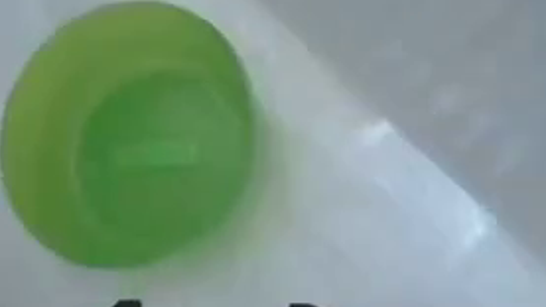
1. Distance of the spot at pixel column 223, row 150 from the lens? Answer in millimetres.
305 millimetres
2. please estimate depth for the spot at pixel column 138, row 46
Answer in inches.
12.7 inches
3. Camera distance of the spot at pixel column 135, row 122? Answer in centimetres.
31.9 centimetres
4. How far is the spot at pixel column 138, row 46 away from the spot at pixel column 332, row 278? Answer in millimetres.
149 millimetres
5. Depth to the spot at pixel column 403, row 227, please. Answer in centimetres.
28.2 centimetres
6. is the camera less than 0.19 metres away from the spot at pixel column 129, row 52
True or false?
False
